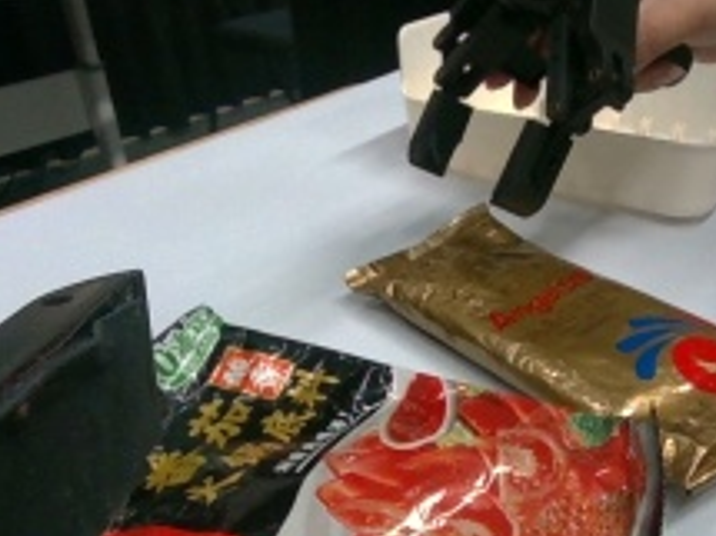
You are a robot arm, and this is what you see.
Given 20 cm, is the spot at (x=631, y=64) nearer the camera than that? Format: JSON
Answer: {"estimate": false}
Distance, the spot at (x=467, y=178) to the spot at (x=238, y=61)? In centimeters, please. Format: JSON
Answer: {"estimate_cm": 239.2}
What is the depth value of the spot at (x=54, y=134)? In centimeters, please. Format: JSON
Answer: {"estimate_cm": 188.9}
What depth would a depth sensor at the camera report for the spot at (x=467, y=178)? In centimeters, please. Format: JSON
Answer: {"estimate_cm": 49.8}
Compared with the spot at (x=414, y=491), is the spot at (x=328, y=421) farther from the camera? Format: JSON
Answer: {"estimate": true}
Camera distance of the spot at (x=238, y=61)? In centimeters, please. Format: JSON
Answer: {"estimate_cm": 272.9}
